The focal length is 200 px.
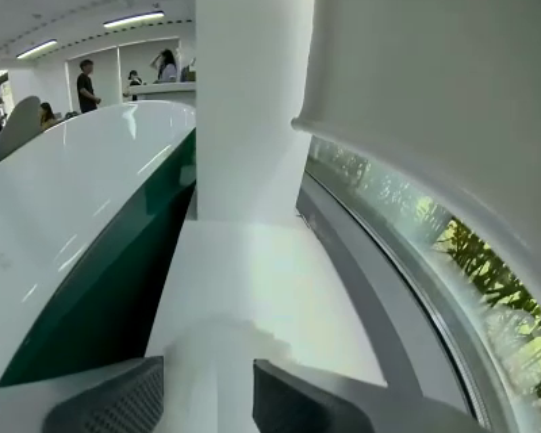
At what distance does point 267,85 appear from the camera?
0.309 m

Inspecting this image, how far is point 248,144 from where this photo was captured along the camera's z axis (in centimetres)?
34.6

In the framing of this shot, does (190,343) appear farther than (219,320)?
No

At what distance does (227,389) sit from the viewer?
0.143 meters

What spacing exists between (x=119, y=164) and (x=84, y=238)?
0.647 meters

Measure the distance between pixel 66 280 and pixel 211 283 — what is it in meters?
0.177

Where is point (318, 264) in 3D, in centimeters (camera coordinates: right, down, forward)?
(8.0, 7.6, 33.6)

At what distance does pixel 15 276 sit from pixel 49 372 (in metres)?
0.543

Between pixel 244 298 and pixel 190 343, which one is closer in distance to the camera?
pixel 190 343

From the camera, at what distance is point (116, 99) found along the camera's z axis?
163.56 inches

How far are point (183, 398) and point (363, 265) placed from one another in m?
0.270

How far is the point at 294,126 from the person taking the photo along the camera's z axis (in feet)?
1.031

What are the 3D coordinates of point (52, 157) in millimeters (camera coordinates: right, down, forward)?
(-758, -266, 474)

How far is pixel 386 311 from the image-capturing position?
0.713ft

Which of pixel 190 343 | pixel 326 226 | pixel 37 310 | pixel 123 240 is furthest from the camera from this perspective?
pixel 326 226

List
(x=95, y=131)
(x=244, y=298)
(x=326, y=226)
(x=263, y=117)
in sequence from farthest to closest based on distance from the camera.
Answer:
1. (x=95, y=131)
2. (x=326, y=226)
3. (x=263, y=117)
4. (x=244, y=298)

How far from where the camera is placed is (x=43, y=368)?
0.212 ft

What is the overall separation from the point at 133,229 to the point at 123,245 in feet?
0.098

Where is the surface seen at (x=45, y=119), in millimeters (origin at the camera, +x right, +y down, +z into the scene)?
(-3577, -1941, 2051)

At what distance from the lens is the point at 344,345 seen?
8.39 inches

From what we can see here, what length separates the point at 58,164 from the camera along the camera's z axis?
19.37 inches

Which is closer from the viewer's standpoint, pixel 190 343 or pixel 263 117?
pixel 190 343

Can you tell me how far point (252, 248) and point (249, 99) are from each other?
0.239 metres
